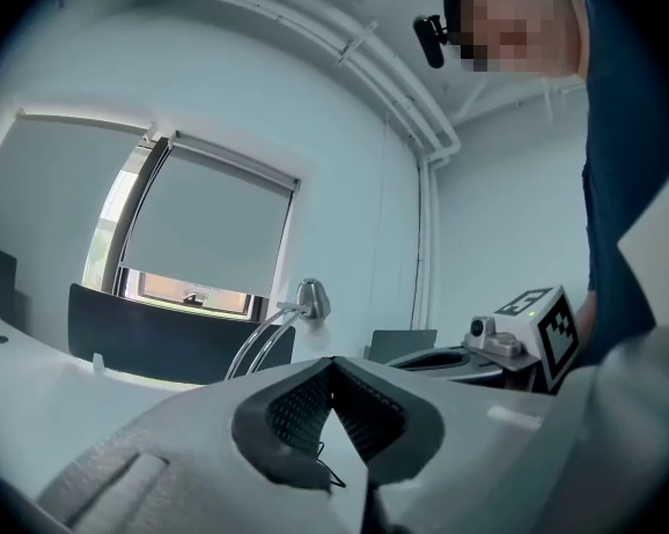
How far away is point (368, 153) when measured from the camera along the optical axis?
114.7 centimetres

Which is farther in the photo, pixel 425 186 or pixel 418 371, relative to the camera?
pixel 425 186

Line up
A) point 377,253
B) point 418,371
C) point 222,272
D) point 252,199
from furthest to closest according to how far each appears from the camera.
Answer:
1. point 377,253
2. point 252,199
3. point 222,272
4. point 418,371

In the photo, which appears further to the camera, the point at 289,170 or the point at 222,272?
the point at 289,170

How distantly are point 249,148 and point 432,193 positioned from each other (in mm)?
1689

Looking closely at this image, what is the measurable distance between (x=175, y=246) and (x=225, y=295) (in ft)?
1.535

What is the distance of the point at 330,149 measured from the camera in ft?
3.094

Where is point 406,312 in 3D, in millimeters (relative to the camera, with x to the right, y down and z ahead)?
(557, 351, 1257)

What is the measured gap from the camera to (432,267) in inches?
55.85

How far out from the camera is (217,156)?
70.8 centimetres

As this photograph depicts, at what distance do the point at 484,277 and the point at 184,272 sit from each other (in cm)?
195.0

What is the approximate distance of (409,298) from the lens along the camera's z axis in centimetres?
128.6

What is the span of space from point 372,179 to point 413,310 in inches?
41.20

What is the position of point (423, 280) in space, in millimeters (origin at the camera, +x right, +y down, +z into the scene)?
(723, 106, 1330)

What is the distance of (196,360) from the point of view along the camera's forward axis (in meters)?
0.432

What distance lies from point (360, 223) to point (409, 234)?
56.1 cm

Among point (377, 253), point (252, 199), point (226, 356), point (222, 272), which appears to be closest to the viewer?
point (226, 356)

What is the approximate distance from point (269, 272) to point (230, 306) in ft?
1.404

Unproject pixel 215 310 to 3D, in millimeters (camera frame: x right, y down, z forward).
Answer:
(-738, 266, 948)

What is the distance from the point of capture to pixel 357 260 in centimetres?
98.6

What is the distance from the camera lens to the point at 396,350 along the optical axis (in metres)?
0.944

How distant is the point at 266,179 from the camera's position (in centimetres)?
88.0

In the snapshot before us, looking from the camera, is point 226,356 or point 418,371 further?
point 226,356
